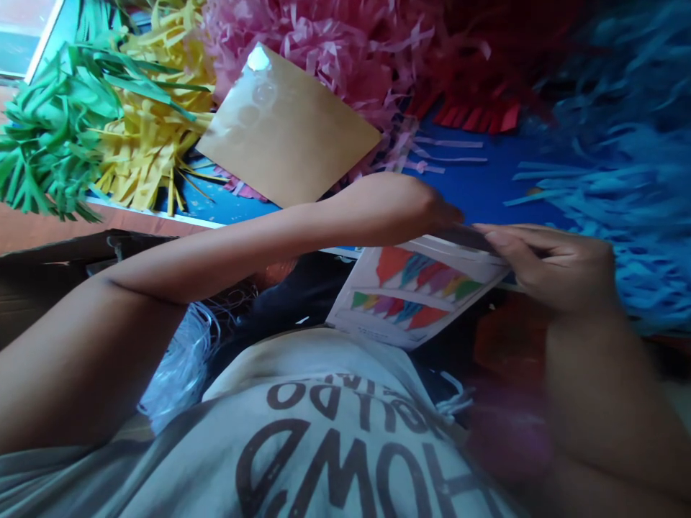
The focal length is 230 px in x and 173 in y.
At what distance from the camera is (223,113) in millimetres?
272

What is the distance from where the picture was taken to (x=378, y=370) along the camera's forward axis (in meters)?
0.307

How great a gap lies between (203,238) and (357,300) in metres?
0.208

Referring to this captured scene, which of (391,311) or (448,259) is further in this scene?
(391,311)

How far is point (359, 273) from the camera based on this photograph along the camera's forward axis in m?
0.279

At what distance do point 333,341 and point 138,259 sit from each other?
0.903ft

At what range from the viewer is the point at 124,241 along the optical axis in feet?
1.283

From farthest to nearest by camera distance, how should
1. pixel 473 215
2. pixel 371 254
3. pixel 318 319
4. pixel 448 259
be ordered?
pixel 318 319, pixel 473 215, pixel 371 254, pixel 448 259

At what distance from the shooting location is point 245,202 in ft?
0.985

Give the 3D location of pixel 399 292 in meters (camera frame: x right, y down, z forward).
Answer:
(0.063, 0.053, 0.276)

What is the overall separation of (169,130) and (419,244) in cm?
38.2

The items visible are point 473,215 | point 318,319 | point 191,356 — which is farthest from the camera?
point 191,356

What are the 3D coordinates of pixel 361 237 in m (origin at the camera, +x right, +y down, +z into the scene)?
(0.012, -0.022, 0.180)

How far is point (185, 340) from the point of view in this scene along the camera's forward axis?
0.399 m

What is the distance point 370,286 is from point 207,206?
0.862 ft

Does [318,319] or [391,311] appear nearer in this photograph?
[391,311]

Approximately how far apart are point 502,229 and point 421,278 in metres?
0.094

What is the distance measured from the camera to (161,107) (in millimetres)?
283

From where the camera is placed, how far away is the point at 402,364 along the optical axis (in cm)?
33.9

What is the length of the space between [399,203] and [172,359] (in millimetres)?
501

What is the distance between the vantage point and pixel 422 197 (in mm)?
165

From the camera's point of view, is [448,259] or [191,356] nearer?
[448,259]

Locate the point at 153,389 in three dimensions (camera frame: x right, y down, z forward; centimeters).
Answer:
(-32.3, 29.2, 36.1)
